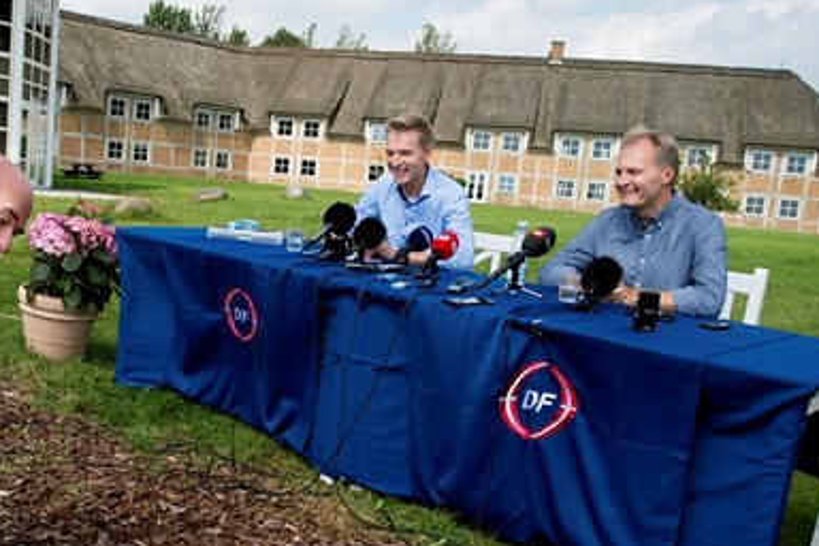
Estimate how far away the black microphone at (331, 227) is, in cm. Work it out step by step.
Edges: (305, 246), (354, 206)
True size across the line of sight ~ 31.4 cm
Size in the image = sqrt((354 - 305)**2 + (246 - 206)**2) = 63 px
Focal length ~ 940 px
Depth = focal length * true size / size in the image = 940 * 31.4 / 63 = 468.5 cm
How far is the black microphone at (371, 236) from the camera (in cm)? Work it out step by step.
Edges: (365, 217), (365, 259)
True size across the line of sight ~ 20.5 cm
Size in the image = 259 - 217 = 42 px
Depth = focal length * true size / size in the image = 940 * 20.5 / 42 = 458.8 cm
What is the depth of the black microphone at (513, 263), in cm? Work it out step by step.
Edges: (538, 227), (481, 289)
True size across the line of sight ~ 33.5 cm
Size in the image = sqrt((538 - 481)**2 + (289 - 227)**2) = 84 px
Depth = focal length * true size / size in the image = 940 * 33.5 / 84 = 374.9 cm
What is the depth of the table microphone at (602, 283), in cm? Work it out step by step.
Edges: (615, 260), (576, 307)
True size across the line of sight ~ 24.1 cm
Size in the image = sqrt((615 - 576)**2 + (307 - 260)**2) = 61 px
Depth = focal length * true size / size in the image = 940 * 24.1 / 61 = 371.4 cm
